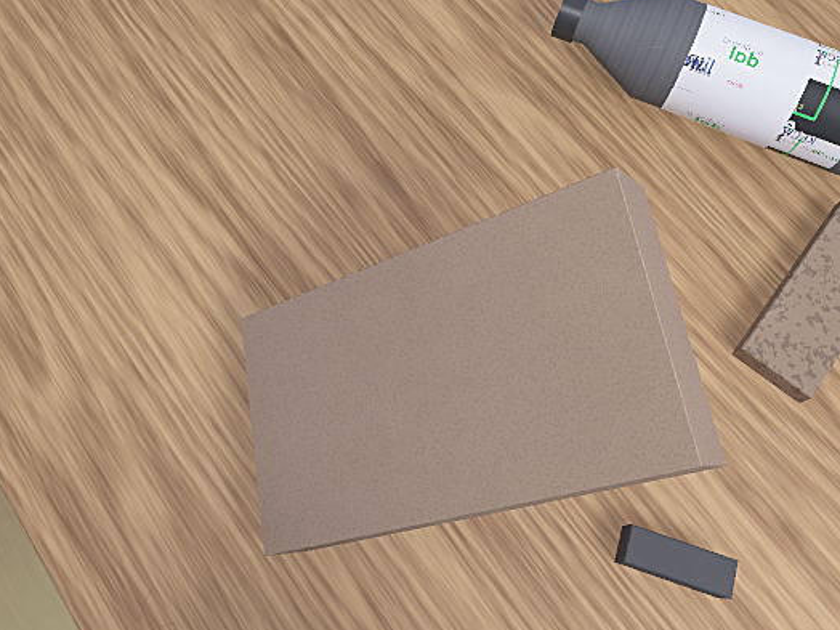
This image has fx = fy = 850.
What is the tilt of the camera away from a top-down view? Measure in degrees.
17
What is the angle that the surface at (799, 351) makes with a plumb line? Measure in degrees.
90
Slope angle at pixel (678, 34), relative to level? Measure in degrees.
18
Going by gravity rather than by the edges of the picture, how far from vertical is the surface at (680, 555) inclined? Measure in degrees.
90
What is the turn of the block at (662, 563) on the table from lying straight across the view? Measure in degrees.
18
